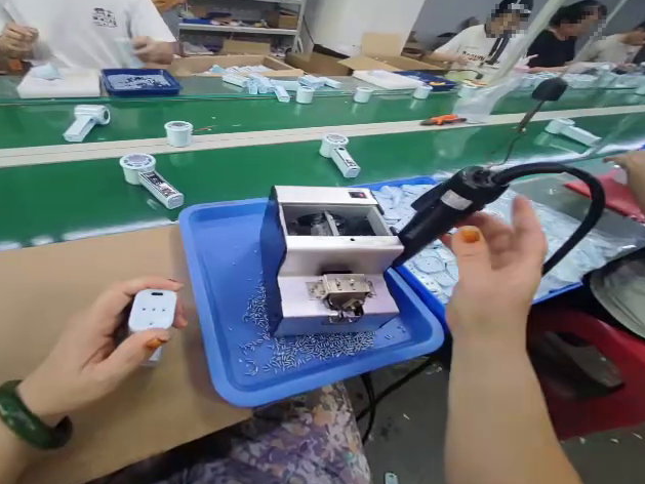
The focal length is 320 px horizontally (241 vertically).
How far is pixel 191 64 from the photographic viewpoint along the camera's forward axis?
1.288m

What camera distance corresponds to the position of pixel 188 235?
0.442 m

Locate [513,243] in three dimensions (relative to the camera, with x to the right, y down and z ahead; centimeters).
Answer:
(16.1, -0.2, 31.5)

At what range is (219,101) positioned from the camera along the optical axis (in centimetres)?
94.6

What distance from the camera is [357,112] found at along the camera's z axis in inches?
47.10

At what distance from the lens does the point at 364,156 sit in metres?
4.467

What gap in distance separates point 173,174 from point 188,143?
101mm

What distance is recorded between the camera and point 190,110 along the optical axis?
36.22 inches

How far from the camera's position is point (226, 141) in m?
0.700

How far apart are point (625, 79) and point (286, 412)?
3.414 m

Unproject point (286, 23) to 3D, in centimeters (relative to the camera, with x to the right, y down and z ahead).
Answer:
(-36.5, -313.8, 298.3)

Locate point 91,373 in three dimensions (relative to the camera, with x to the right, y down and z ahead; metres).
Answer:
(-0.156, 0.115, 0.224)

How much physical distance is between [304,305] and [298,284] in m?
0.029

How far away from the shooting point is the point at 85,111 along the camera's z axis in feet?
2.040

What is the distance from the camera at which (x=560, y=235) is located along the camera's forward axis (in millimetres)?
625

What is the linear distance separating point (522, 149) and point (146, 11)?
1574mm

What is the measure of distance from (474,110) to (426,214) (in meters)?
1.057
